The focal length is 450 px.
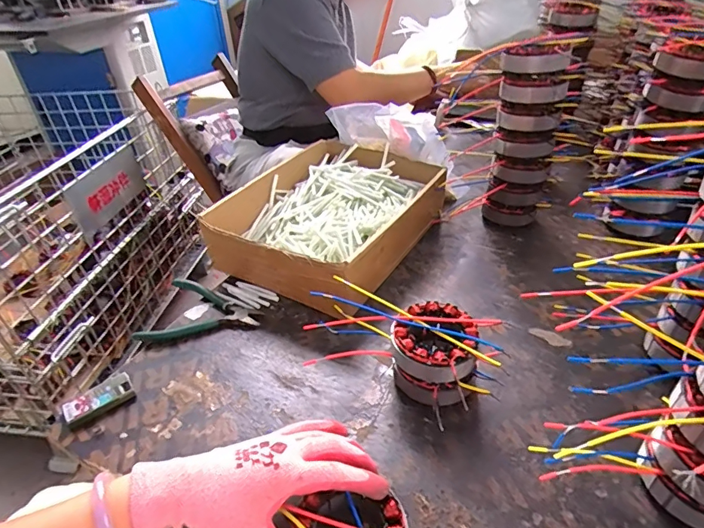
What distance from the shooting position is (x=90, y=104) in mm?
1324

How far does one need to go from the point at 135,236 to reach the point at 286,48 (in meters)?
0.602

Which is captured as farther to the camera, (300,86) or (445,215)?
(300,86)

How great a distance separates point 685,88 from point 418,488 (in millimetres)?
589

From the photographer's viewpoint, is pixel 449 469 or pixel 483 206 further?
pixel 483 206

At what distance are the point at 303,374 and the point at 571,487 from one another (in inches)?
10.94

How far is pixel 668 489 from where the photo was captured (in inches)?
14.37

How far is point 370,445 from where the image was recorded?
1.425ft

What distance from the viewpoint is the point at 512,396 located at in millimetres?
474

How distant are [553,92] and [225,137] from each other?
0.860m

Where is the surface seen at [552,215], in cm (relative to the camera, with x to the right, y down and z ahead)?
(33.2, -8.1, 75.2)

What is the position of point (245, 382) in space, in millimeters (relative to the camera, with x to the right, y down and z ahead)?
(-118, 131, 501)

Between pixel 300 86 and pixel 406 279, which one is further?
pixel 300 86

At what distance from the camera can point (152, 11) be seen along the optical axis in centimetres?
164.4

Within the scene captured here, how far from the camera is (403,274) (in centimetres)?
64.7

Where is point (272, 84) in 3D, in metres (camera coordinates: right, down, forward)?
(-0.176, -0.399, 1.007)

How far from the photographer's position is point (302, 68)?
3.124 ft

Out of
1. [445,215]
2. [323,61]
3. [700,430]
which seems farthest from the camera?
[323,61]

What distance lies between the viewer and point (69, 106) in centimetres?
132.3

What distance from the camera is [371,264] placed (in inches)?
22.45

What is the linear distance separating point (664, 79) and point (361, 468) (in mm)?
609

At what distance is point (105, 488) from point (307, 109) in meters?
0.853

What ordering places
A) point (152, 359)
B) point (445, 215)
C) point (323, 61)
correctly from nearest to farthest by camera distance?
point (152, 359) → point (445, 215) → point (323, 61)
